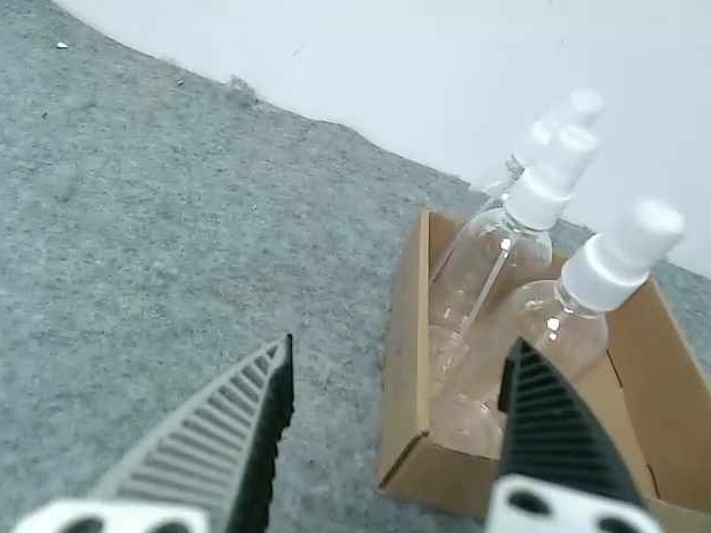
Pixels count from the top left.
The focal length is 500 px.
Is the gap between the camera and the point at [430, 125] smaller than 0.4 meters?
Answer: No
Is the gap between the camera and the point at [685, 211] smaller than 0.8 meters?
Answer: Yes
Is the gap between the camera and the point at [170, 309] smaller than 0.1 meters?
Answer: No
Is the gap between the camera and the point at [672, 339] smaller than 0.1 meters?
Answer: No
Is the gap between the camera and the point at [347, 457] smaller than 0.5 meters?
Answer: Yes
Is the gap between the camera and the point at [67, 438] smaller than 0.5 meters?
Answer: Yes
